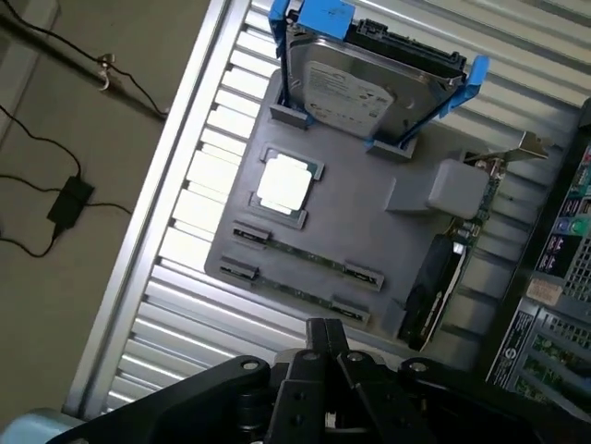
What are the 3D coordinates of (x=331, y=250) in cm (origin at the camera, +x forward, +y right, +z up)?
(34.3, 3.4, -2.3)

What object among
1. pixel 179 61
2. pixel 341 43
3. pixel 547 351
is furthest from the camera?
pixel 179 61

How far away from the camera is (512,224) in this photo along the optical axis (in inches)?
13.75

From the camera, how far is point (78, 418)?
0.361m

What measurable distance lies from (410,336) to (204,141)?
254mm

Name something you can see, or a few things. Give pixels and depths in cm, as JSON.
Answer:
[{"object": "square processor", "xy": [284, 182], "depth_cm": 32.9}, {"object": "grey holder", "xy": [370, 223], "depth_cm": 34.2}]

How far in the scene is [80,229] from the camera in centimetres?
120.2

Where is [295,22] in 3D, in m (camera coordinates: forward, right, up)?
(0.192, 0.000, 0.108)

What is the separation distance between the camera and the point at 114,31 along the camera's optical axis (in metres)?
1.161

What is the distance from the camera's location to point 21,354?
1.233 metres

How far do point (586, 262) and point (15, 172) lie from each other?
149.0 cm

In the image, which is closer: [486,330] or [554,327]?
[554,327]

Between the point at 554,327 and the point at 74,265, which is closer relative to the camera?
the point at 554,327

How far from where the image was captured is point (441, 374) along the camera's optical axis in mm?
100

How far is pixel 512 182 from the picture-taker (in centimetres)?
34.7

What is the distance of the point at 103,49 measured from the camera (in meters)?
1.165

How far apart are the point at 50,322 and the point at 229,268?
1221mm

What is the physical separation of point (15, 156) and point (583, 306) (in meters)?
1.499
